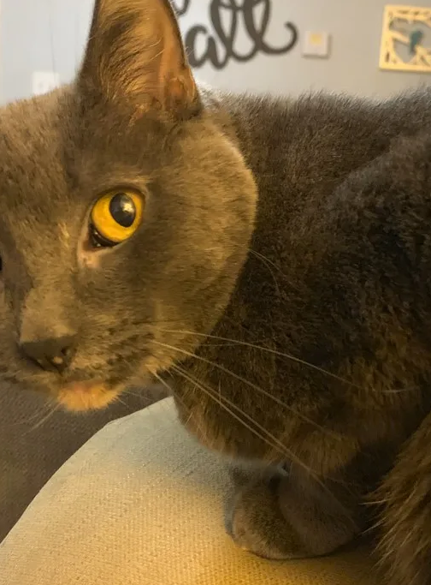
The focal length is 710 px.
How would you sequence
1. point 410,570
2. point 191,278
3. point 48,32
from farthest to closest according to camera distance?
point 48,32 → point 191,278 → point 410,570

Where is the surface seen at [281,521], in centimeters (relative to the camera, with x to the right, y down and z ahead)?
(6, 21, 67)

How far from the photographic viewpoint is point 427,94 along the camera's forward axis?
2.25 ft

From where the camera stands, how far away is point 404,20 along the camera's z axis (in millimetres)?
3049

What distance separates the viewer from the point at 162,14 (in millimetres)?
662

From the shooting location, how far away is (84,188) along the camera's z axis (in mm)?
645

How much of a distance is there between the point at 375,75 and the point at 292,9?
1.54 feet

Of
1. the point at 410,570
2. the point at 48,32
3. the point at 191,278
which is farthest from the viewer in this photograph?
the point at 48,32

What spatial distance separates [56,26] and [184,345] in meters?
2.98

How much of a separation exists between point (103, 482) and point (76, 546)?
0.09 meters

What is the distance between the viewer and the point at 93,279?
63 cm

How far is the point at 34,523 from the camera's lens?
71 cm

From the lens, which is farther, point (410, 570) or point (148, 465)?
point (148, 465)

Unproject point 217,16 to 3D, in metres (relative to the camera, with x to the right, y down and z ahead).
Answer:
(0.01, -1.21, 3.13)

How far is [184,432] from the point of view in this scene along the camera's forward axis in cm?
86

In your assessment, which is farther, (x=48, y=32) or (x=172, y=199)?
(x=48, y=32)

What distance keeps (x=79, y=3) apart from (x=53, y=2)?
114 mm

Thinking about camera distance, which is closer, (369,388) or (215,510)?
(369,388)

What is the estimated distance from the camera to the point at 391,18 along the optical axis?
3.05 metres

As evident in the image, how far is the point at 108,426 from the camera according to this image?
0.89 m

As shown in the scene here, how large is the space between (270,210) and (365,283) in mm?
149

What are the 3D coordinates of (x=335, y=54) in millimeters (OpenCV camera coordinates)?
(538, -1064, 3144)

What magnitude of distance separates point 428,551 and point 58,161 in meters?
0.45
